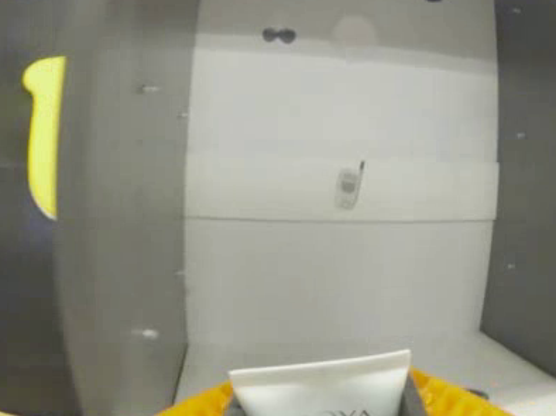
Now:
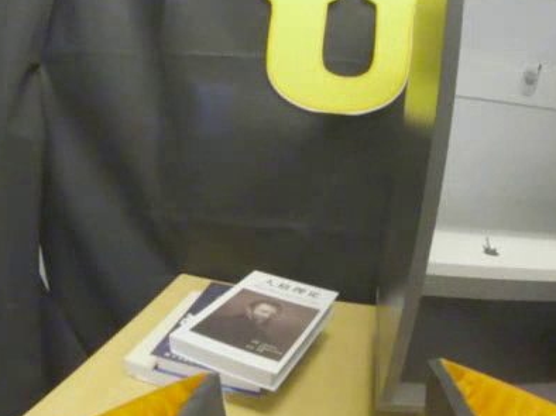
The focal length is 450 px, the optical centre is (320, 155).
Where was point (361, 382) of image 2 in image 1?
out of view
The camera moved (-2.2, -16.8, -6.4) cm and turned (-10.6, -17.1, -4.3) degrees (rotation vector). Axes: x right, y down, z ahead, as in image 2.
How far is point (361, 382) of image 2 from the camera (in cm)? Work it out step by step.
Same point in image 1: out of view, so can't triangulate
Depth ~ 65.1 cm
